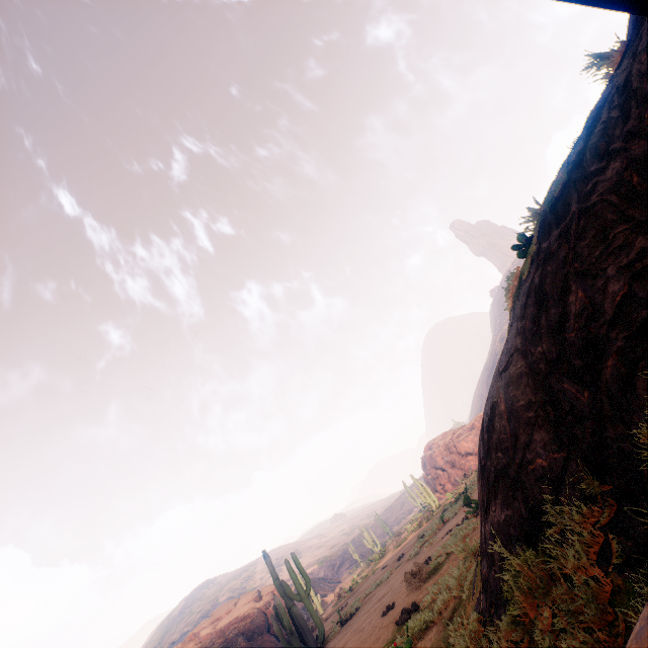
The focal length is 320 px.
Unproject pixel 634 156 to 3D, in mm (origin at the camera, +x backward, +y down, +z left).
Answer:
(-2750, -1422, -2634)

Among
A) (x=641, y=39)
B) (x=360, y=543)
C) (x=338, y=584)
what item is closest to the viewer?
(x=641, y=39)

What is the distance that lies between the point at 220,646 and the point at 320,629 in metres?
13.1

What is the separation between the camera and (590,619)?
80.7 inches

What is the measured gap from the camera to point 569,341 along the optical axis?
2.99m

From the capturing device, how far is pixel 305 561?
227 ft

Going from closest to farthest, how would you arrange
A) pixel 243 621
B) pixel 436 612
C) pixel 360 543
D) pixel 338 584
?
pixel 436 612 → pixel 243 621 → pixel 338 584 → pixel 360 543

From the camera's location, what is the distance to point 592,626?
1.95 m

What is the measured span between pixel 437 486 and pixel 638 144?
36.6m

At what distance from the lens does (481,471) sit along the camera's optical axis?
4.19 m

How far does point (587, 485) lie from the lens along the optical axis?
2.50 metres

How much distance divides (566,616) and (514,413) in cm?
177

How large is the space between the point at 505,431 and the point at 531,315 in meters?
1.37

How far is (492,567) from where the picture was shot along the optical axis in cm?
364

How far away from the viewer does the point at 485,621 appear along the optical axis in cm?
355

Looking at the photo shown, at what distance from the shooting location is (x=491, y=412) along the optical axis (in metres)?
4.20

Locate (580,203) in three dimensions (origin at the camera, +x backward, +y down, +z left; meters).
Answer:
(-3.31, -1.23, -2.62)

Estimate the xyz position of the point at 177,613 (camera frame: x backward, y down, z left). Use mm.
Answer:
(-72188, 64405, 32597)

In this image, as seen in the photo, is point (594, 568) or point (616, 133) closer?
point (594, 568)

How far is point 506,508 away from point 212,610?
84845mm

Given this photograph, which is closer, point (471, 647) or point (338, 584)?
point (471, 647)

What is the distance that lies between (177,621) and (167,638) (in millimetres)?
4208

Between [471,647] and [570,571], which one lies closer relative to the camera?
[570,571]
